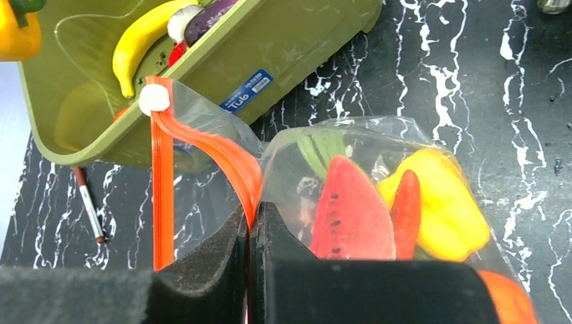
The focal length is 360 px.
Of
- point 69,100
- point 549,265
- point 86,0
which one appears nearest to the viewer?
point 549,265

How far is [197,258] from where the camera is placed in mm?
87

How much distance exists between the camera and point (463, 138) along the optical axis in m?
0.329

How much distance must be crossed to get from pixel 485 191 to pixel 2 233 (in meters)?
0.758

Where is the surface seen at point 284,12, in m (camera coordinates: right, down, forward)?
(-0.001, -0.118, 0.287)

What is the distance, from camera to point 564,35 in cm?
31.2

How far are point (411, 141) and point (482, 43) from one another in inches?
4.38

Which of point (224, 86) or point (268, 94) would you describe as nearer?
point (224, 86)

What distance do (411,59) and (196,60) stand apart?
217mm

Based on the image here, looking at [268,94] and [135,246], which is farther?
[135,246]

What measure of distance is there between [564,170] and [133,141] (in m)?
0.357

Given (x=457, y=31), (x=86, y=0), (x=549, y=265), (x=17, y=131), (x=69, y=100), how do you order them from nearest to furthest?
(x=549, y=265) < (x=457, y=31) < (x=69, y=100) < (x=86, y=0) < (x=17, y=131)

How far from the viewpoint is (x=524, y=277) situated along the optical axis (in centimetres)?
28.7

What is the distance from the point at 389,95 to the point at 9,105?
2.252 ft

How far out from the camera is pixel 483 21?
0.344 metres

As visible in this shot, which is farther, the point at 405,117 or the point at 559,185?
the point at 405,117

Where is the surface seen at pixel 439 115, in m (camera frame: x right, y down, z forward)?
(0.143, -0.043, 0.342)

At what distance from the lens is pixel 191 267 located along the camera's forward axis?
8.0 centimetres

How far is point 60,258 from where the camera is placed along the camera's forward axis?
1.769ft

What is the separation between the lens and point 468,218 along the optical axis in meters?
0.270

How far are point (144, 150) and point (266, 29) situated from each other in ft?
0.523

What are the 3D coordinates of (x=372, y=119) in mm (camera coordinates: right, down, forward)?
(86, -43, 368)

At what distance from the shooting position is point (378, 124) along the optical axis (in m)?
0.361
